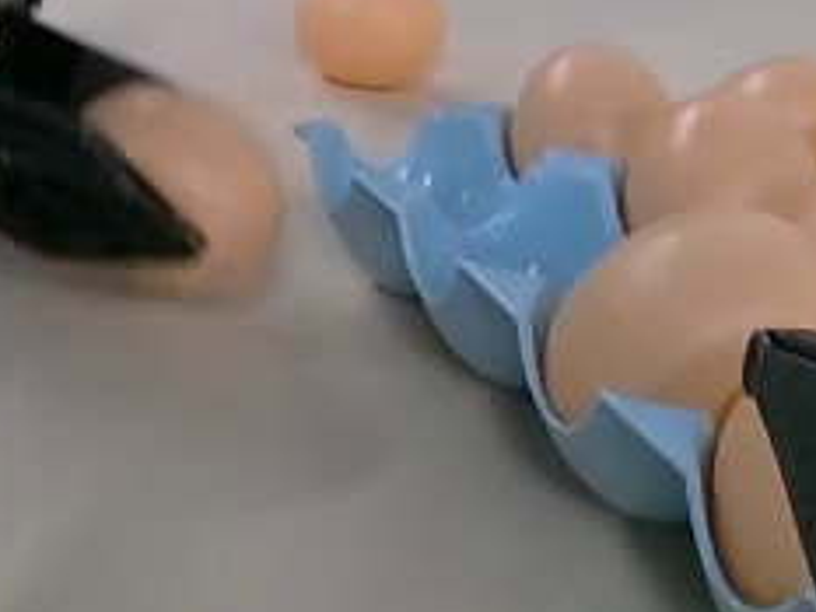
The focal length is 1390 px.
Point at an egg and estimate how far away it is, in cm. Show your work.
Pixel: (663, 319)
Edge pixels: (558, 411), (800, 233)
Span in pixels = sqrt((800 - 558)^2 + (411 - 233)^2) = 300 px
True span ≈ 5.0 cm
Depth = focal length * true span / span in pixels = 1390 * 5.0 / 300 = 23.2 cm
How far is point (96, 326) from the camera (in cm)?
29.1
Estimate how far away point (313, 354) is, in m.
0.288
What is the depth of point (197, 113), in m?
0.289
